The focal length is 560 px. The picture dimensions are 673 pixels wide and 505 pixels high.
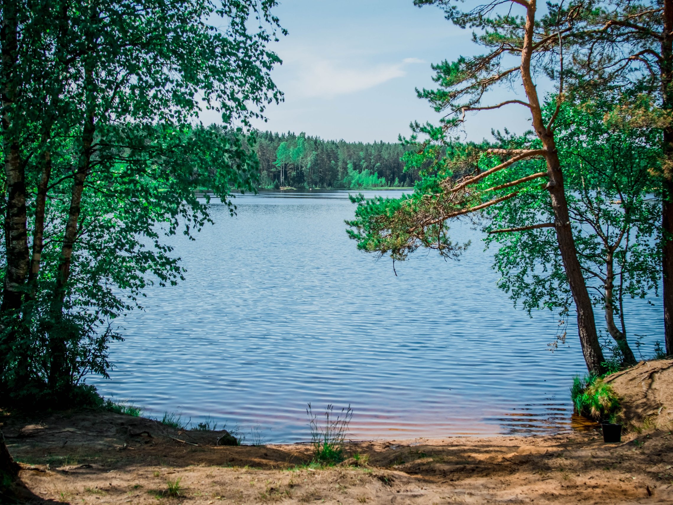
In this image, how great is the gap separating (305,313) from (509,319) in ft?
24.6

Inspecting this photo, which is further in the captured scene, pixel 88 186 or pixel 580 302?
pixel 580 302

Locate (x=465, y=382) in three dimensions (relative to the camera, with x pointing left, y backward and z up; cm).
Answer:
(-312, -1344, -315)

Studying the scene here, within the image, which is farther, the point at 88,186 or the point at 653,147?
the point at 653,147

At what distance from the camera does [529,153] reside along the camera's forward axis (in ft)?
36.7

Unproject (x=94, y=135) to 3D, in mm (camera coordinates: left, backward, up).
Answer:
(3975, -9154, 1919)

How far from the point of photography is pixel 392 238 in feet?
36.0

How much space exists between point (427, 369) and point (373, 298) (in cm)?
972

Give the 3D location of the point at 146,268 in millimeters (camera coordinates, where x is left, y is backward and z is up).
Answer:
(3253, -9523, -274)

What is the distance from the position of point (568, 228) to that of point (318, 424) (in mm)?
6471

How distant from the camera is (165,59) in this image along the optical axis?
28.3ft

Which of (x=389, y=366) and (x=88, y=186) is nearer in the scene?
(x=88, y=186)

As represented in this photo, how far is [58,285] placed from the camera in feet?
29.8

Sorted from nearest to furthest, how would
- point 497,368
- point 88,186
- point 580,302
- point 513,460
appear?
point 513,460 < point 88,186 < point 580,302 < point 497,368

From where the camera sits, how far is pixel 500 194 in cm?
1390

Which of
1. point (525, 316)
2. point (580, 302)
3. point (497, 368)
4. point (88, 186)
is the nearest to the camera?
point (88, 186)

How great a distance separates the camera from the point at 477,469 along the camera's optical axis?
281 inches

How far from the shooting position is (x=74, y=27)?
8.19 metres

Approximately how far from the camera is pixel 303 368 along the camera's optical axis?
1443 centimetres

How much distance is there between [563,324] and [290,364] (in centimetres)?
1010

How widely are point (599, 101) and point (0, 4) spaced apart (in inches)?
446

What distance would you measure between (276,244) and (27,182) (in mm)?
33173

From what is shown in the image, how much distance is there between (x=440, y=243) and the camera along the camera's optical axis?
1128cm
